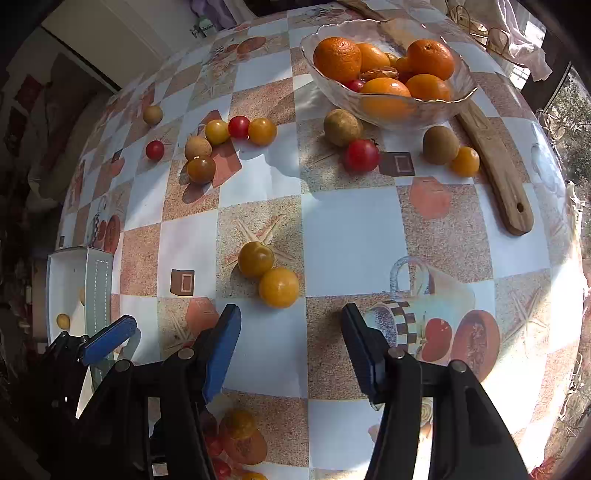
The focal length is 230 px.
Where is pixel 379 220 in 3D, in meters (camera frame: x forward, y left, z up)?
(0.129, -0.054, 0.019)

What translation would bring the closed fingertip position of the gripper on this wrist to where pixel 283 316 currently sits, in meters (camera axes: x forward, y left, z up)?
(0.005, 0.005, -0.003)

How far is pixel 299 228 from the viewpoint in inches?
5.57

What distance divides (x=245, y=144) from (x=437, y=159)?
143 mm

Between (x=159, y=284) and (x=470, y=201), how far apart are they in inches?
9.62

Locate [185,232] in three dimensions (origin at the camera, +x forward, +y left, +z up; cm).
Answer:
(16.7, 8.3, 1.5)

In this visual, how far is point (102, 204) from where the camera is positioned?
22.3cm

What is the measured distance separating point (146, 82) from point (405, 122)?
17.94 inches

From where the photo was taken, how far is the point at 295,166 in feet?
0.494

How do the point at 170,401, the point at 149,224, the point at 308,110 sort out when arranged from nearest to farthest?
the point at 170,401 → the point at 308,110 → the point at 149,224

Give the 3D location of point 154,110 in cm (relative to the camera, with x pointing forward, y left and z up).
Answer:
(19.9, 16.3, 17.2)

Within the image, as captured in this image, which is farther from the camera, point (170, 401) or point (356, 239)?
point (356, 239)

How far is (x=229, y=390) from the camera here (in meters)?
0.135

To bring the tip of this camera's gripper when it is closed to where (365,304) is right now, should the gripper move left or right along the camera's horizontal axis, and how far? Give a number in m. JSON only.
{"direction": "right", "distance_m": 0.042}

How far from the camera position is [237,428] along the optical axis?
0.110 metres

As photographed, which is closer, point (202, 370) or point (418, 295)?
point (202, 370)

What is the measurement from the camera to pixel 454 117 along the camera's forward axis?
0.123 meters

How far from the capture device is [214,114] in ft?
0.611

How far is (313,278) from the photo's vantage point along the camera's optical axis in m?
0.134

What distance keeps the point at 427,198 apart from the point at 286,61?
198 mm

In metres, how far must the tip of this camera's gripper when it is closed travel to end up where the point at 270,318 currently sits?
0.016

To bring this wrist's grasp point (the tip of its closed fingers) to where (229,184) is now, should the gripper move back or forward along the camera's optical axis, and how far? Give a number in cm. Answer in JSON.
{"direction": "forward", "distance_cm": 3.4}

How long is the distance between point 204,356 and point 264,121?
0.153 metres

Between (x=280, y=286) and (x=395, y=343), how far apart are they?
7.4cm

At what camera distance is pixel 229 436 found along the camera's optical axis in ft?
0.420

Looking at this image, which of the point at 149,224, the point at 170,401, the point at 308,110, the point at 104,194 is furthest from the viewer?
the point at 104,194

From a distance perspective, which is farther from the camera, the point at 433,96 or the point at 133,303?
the point at 133,303
